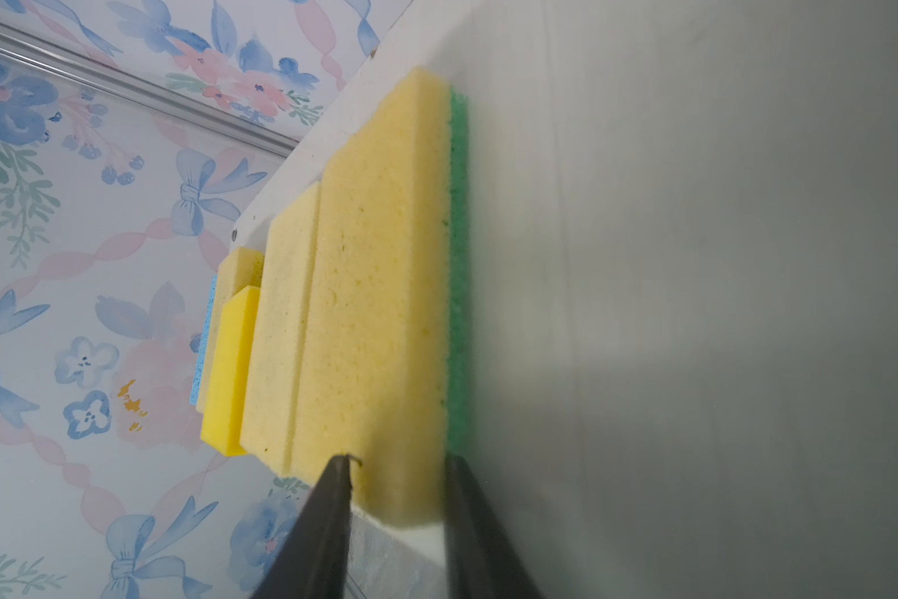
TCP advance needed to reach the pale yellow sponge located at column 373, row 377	0.018 meters
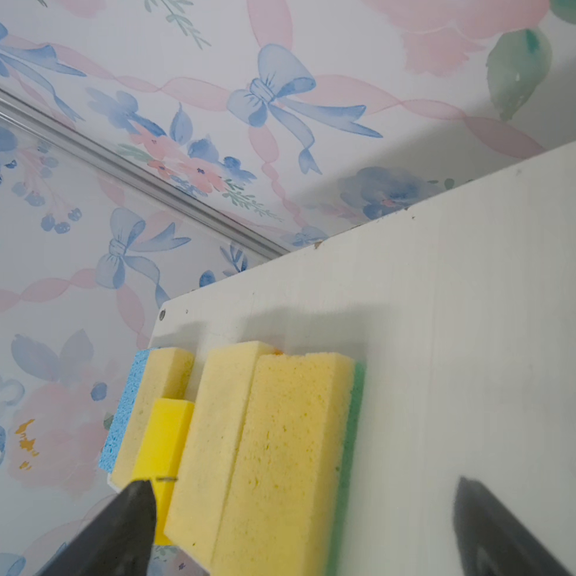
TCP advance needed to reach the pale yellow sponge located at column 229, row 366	0.152 meters
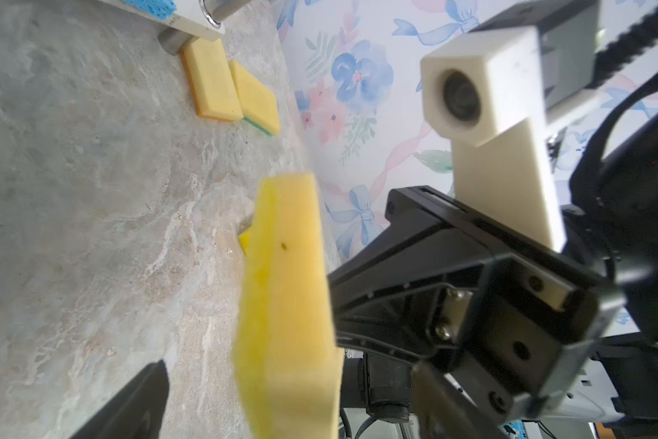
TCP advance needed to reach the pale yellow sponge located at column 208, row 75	0.324 meters
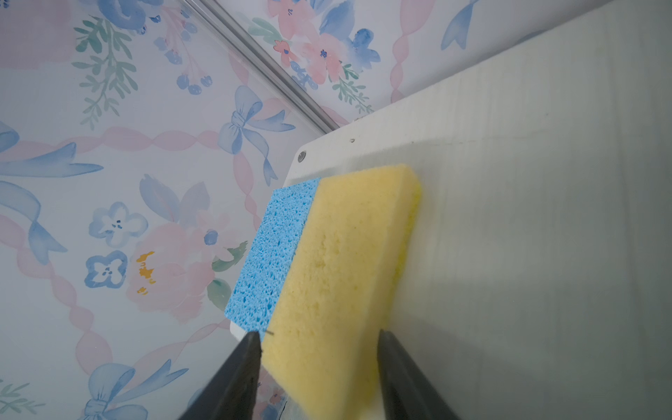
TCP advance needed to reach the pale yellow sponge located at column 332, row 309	0.021 meters
